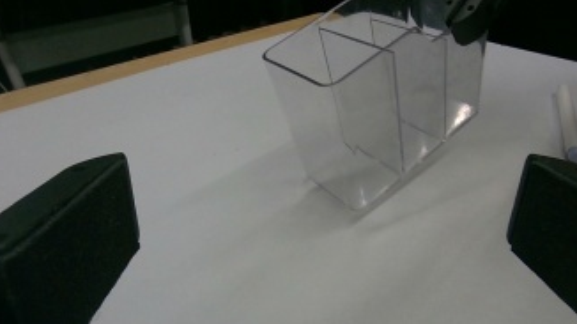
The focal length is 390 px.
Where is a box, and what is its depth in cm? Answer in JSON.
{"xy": [379, 105], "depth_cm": 23.0}
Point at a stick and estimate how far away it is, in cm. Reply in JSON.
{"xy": [569, 126], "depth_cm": 36.1}
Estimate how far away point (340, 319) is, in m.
0.21
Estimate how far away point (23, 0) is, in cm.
146.8
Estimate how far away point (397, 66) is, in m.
0.21
